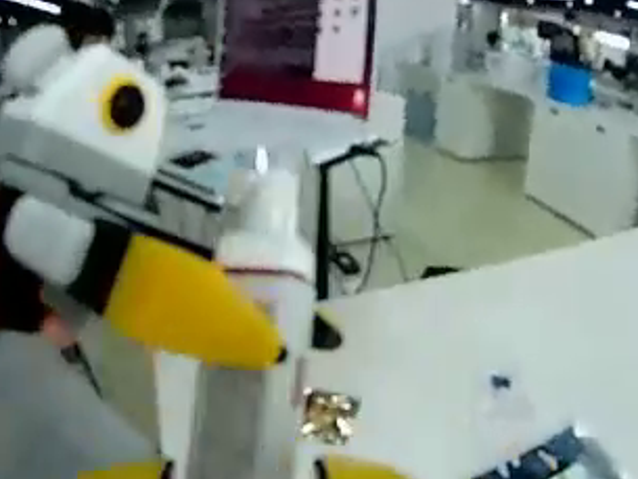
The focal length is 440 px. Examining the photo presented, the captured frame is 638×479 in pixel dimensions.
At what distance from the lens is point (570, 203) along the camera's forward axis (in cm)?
260.8

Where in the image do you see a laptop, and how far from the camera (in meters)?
(298, 32), 0.594 meters

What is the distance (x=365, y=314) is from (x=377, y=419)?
164mm

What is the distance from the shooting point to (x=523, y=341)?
1.569ft

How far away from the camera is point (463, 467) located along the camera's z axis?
32.9 centimetres

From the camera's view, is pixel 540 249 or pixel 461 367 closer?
pixel 461 367

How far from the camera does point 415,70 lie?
161.66 inches

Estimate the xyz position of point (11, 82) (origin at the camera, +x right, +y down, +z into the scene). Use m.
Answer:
(-0.138, -0.077, 0.157)

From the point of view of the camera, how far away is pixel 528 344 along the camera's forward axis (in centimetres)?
47.6

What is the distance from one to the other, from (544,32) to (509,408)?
556.1cm

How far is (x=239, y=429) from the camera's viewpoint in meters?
0.106

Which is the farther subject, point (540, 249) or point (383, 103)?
point (540, 249)

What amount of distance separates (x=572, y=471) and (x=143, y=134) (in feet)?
1.384

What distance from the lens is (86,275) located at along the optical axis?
0.113 metres

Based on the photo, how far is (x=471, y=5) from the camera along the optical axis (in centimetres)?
468.9

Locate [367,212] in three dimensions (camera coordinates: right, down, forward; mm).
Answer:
(249, -141, 2252)

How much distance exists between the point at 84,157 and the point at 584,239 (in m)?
2.876

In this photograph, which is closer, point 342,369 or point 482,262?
point 342,369
